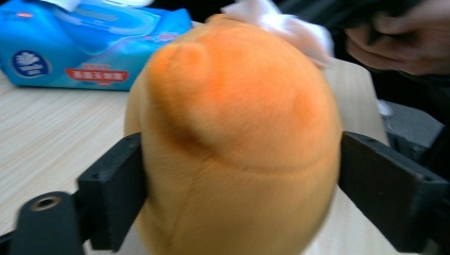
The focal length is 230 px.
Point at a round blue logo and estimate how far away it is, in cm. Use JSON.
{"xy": [30, 65], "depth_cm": 22.7}
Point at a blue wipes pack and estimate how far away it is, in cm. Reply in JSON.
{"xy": [85, 47], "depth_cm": 22.4}
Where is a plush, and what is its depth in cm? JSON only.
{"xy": [234, 115], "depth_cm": 6.6}
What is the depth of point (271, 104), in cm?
6.9
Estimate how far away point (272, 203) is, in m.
0.070
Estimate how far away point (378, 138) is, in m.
0.265
